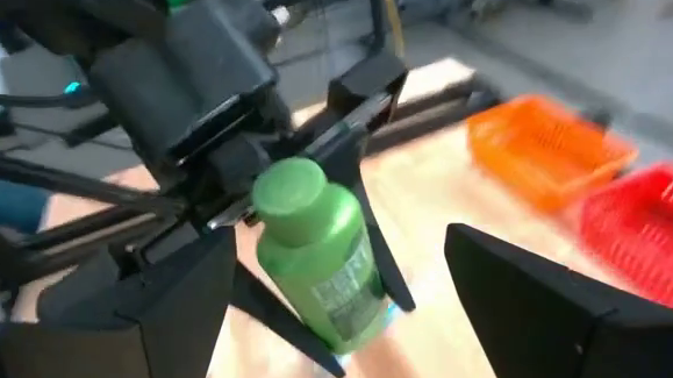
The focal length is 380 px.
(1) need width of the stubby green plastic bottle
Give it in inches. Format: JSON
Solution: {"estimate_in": 1.4}
